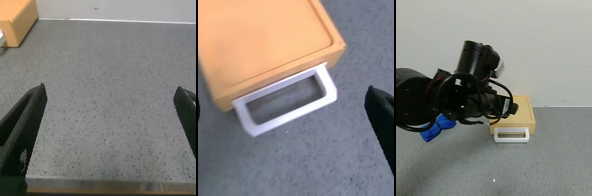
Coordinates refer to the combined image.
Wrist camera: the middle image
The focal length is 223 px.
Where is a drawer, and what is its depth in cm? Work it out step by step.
Position in the image: (254, 29)
Opposite edges: (198, 65), (327, 14)
Size in pixels = sqrt((327 - 198)^2 + (65 - 14)^2) = 139 px
True size: about 19.7 cm
Depth = focal length * true size / size in pixels = 223 * 19.7 / 139 = 31.6 cm
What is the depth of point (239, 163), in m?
0.340
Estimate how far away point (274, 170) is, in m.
0.337
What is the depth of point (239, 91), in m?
0.298
